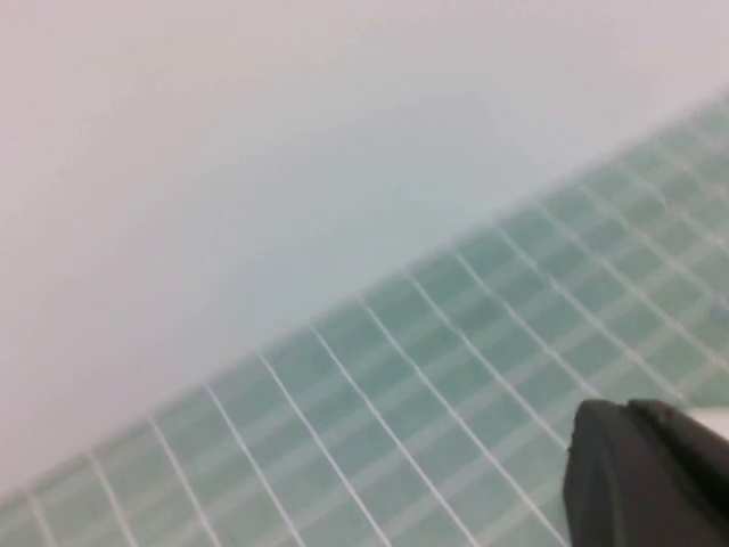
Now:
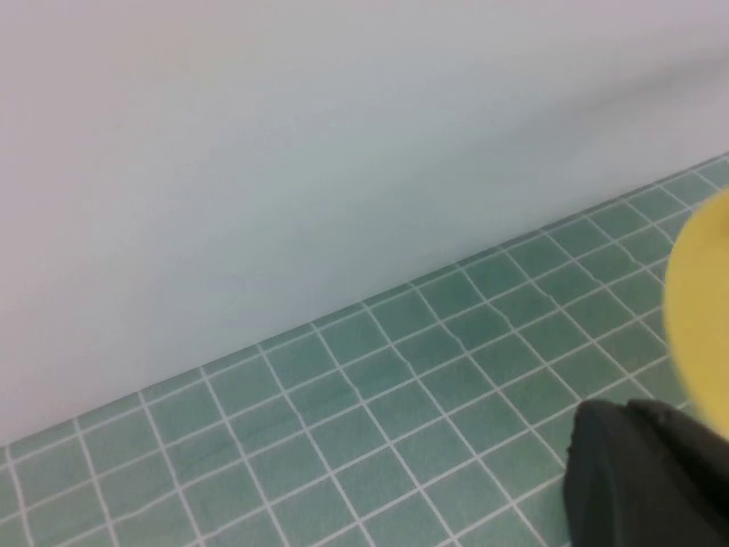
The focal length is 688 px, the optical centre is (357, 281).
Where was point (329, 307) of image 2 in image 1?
[334, 318]
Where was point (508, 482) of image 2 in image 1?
[524, 481]
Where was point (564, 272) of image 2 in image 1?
[563, 261]
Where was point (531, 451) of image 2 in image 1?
[545, 449]
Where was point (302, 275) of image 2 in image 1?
[304, 292]
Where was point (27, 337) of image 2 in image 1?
[40, 386]
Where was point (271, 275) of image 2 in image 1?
[273, 296]
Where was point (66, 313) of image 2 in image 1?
[75, 359]
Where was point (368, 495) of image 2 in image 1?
[389, 507]
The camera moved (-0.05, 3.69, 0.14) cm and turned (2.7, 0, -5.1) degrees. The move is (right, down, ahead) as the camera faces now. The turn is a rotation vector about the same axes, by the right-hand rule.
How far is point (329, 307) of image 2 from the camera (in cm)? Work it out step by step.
In image 1: (334, 318)
Lens distortion: small
Without the rotation = (334, 318) rotated by (-2.7, 0, 5.1) degrees = (329, 348)
Shift in y = 348 − 307 = 41 px
Pixels from centre = 348 − 281 = 67 px
Depth = (focal length × move down − pixels from centre × move ahead) / shift = (688 × 3.69 − 67 × 0.14) / 41 = (2538.72 − 9.38) / 41 = 2529.34 / 41 = 61.7 cm
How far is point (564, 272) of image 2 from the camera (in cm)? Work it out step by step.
In image 1: (563, 261)
Lens distortion: small
Without the rotation = (563, 261) rotated by (-2.7, 0, 5.1) degrees = (563, 312)
Shift in y = 312 − 272 = 40 px
Pixels from centre = 312 − 281 = 31 px
Depth = (focal length × move down − pixels from centre × move ahead) / shift = (688 × 3.69 − 31 × 0.14) / 40 = (2538.72 − 4.34) / 40 = 2534.38 / 40 = 63.4 cm
